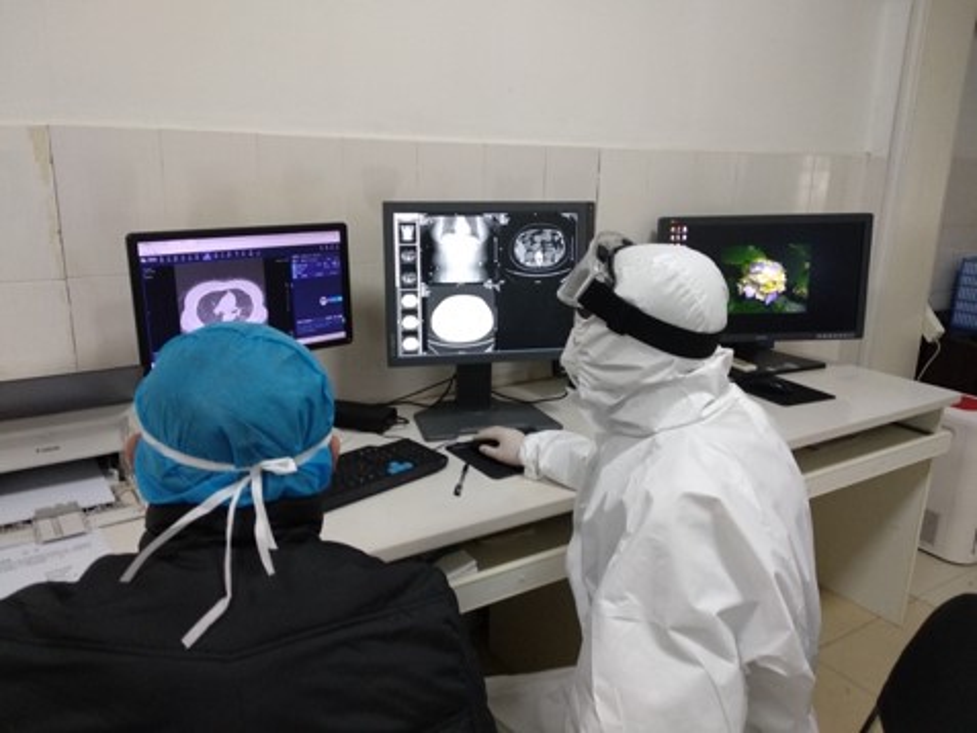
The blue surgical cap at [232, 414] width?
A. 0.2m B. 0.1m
A
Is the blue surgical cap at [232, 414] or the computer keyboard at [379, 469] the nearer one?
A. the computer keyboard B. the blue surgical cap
B
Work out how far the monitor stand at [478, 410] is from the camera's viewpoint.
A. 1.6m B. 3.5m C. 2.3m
C
